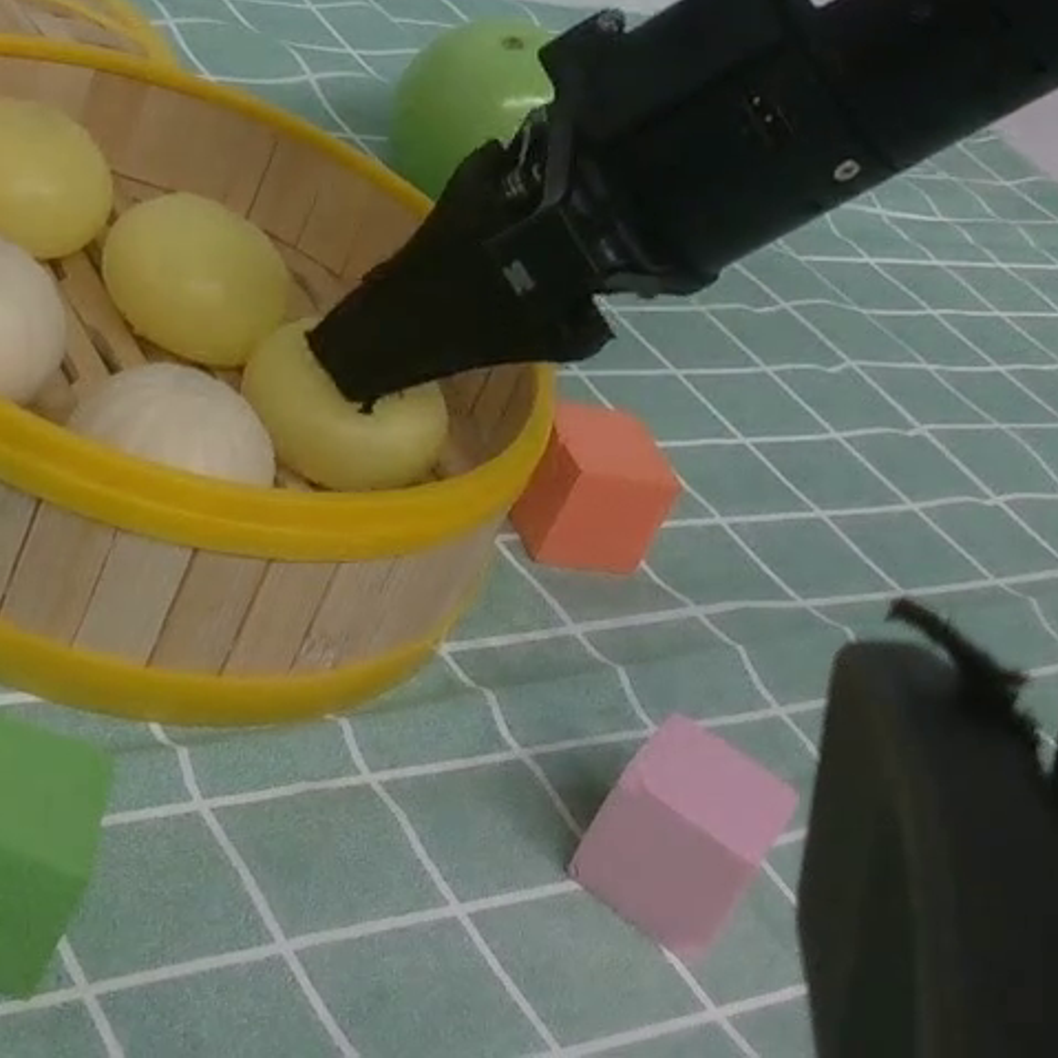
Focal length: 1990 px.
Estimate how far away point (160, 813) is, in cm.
43.9
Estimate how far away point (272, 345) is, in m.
0.526
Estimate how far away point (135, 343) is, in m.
0.541
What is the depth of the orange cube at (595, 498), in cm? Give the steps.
Real size ≈ 5.0 cm
Opposite edges: (566, 567), (632, 415)
Size in the image = √((632 − 566)² + (567 − 415)²) = 166 px
Distance = focal length × real size / size in the image = 1990 × 5.0 / 166 = 59.9 cm
